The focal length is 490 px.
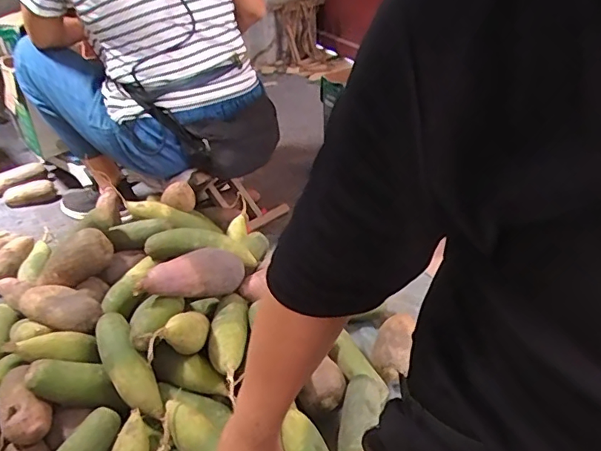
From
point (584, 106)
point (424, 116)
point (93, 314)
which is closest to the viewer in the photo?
point (584, 106)

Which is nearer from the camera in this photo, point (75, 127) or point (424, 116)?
point (424, 116)

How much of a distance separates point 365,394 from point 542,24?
63.0 centimetres

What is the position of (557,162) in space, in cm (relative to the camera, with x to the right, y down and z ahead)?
(8.8, -2.2, 16.8)

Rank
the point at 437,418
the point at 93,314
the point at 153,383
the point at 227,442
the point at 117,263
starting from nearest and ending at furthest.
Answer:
the point at 437,418, the point at 227,442, the point at 153,383, the point at 93,314, the point at 117,263

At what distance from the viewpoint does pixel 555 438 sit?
0.759 feet

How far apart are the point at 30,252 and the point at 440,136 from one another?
117.5 centimetres

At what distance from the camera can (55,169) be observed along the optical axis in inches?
62.39

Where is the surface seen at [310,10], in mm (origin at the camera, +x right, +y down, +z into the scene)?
(53, -1193, 2745)

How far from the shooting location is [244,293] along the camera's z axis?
860mm

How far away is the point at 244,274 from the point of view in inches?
34.25

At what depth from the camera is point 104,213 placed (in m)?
0.942

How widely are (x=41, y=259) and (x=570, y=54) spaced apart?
3.763ft

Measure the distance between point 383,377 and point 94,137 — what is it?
0.826 meters

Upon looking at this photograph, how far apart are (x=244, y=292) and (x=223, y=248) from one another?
0.092 m

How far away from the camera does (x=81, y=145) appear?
4.061 ft

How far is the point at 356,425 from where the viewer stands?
692 mm

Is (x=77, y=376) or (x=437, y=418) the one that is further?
(x=77, y=376)

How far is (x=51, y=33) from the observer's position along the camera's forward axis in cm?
112.1

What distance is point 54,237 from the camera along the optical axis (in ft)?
4.102

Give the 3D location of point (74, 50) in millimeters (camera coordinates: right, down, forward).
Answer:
(-573, -443, 1245)

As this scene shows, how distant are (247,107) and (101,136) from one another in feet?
1.095

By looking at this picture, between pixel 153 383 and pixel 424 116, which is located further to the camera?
pixel 153 383
